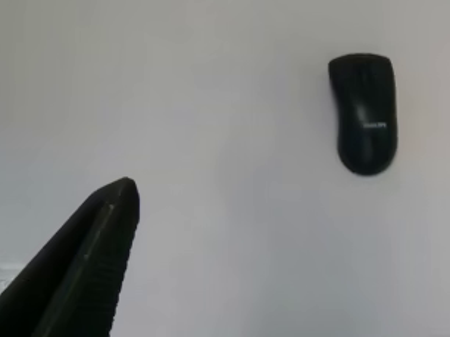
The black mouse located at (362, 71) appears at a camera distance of 41.5 centimeters.
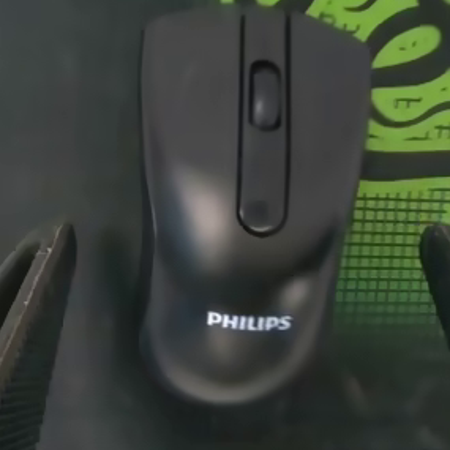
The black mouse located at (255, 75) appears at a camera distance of 11.8 centimeters.
